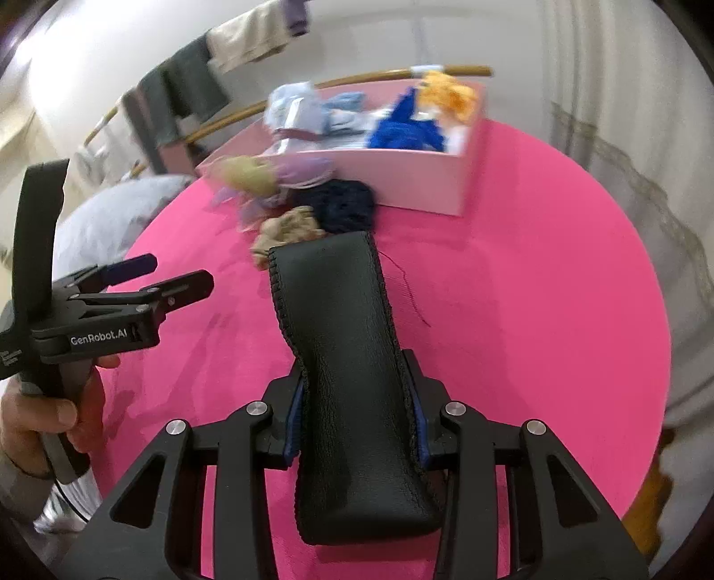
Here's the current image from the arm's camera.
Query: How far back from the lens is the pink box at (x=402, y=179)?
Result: 0.175 m
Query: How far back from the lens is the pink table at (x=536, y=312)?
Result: 0.125 m
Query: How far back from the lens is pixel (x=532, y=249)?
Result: 0.149 m
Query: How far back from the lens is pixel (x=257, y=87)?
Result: 1.190 m
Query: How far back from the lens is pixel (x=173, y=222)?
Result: 0.297 m
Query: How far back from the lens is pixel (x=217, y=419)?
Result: 0.130 m
